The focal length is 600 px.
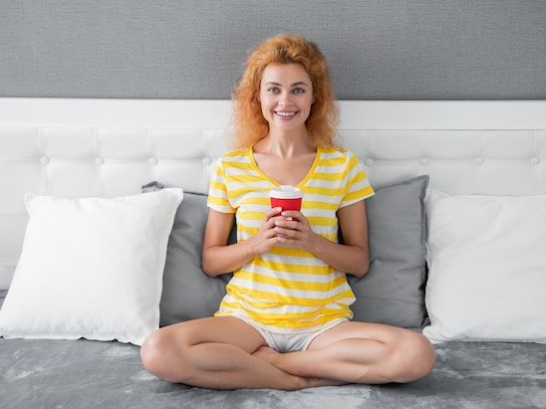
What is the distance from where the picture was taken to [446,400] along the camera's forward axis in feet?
4.87

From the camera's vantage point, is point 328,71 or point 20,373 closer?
point 20,373

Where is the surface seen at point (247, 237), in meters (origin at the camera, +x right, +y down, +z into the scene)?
(-0.08, 0.10, 1.89)

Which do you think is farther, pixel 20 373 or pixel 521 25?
pixel 521 25

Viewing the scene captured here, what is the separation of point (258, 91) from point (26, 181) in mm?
907

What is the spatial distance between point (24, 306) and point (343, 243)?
1008 millimetres

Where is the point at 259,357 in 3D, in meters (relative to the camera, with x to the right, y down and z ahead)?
(-0.04, 0.43, 1.68)

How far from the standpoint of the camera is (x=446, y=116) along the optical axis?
2091mm

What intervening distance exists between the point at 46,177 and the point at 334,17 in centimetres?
116

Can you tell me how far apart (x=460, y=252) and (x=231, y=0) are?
1152 mm

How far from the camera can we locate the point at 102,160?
2164 millimetres

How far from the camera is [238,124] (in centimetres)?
205

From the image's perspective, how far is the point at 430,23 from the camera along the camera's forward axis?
208 centimetres

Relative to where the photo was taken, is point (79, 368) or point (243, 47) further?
point (243, 47)

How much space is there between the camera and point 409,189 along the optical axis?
2.01 metres

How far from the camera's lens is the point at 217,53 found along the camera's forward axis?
2.14 metres

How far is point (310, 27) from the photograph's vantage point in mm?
2103

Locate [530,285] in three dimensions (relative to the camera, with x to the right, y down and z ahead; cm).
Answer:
(80, 25, 185)

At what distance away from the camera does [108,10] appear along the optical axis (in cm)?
212

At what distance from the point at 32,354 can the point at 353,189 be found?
107 centimetres

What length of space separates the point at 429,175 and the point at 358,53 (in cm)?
50
